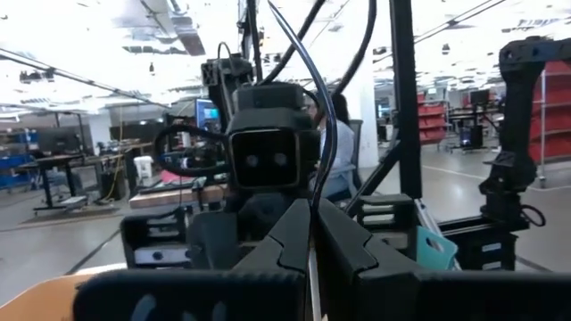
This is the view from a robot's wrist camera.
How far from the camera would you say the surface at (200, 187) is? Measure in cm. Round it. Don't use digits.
One hundred fifty-five centimetres.
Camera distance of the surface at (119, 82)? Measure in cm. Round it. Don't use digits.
Five hundred four centimetres.
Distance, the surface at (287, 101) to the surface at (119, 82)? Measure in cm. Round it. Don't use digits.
Five hundred eighty centimetres.
